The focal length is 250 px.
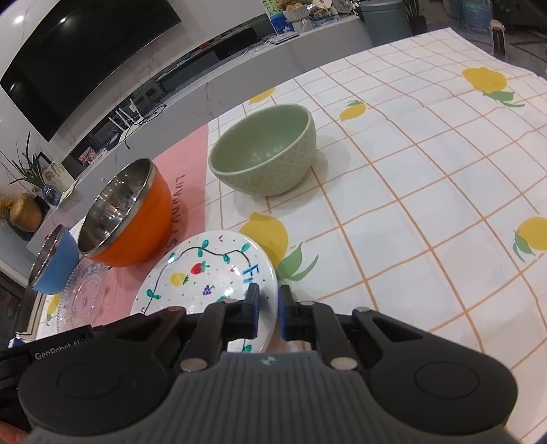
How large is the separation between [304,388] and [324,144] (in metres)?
0.223

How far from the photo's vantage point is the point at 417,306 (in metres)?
0.120

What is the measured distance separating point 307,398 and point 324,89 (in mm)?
350

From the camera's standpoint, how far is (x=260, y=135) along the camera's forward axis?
228mm

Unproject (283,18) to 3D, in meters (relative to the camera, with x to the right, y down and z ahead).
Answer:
(0.071, -1.182, 1.063)

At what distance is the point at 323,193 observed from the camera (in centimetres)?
19.8

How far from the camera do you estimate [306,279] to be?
0.531 feet

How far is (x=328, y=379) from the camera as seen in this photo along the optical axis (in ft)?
0.162

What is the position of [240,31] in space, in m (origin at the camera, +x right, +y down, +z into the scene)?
(-0.175, -1.142, 1.137)

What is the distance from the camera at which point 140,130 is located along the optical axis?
1185 millimetres

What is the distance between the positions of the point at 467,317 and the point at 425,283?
3.4 centimetres

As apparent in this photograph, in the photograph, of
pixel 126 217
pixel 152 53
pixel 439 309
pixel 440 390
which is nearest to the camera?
pixel 440 390

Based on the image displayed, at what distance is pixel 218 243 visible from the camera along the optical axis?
0.618 feet

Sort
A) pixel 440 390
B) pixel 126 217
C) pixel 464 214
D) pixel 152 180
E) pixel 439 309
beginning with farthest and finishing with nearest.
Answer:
pixel 152 180
pixel 126 217
pixel 464 214
pixel 439 309
pixel 440 390

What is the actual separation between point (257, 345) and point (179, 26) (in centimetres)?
155.5

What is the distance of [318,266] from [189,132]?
1329mm

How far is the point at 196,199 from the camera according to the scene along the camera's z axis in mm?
273

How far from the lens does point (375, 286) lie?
0.138 metres

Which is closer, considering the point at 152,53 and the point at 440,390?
the point at 440,390

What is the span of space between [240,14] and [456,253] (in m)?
1.542

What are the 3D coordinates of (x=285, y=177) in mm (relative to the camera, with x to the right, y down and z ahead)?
(11, -38, 183)

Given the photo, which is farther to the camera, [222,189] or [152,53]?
[152,53]

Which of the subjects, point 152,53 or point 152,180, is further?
point 152,53
